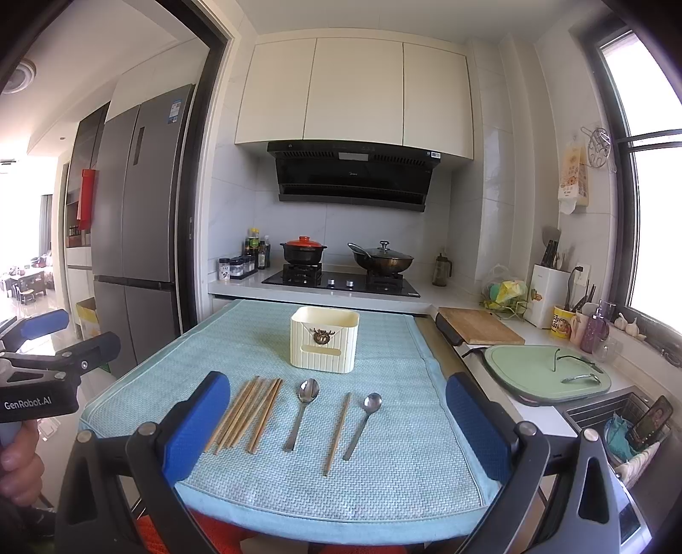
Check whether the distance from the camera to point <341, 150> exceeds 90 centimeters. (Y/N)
Y
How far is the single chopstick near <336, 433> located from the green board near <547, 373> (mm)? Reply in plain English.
The actual distance between the single chopstick near <336, 433> and the green board near <547, 373> is close to 516 millimeters.
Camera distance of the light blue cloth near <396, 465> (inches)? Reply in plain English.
The light blue cloth near <396, 465> is at a depth of 13.5 inches.
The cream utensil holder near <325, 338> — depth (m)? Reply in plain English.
Measured from the camera, the cream utensil holder near <325, 338> is 0.594 meters away.
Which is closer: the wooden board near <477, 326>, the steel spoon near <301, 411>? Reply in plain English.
From the camera's viewpoint, the closer of the wooden board near <477, 326> and the steel spoon near <301, 411> is the steel spoon.
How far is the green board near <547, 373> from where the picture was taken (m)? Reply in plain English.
The range from the camera to the green board near <547, 373> is 0.462 meters.
